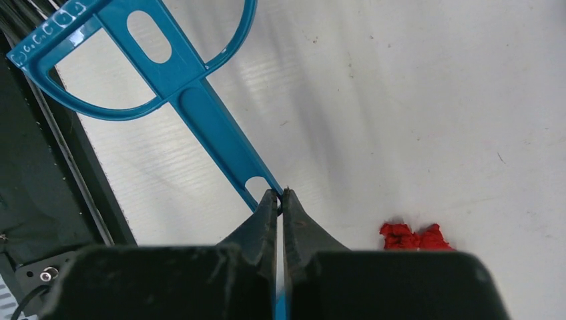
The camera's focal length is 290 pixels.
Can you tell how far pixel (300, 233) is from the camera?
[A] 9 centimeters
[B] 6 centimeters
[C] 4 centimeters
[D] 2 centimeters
[A]
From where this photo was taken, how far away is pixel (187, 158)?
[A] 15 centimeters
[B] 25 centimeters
[B]
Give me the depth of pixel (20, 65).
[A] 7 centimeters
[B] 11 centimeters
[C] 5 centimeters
[B]
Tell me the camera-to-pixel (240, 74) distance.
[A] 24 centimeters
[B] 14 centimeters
[A]
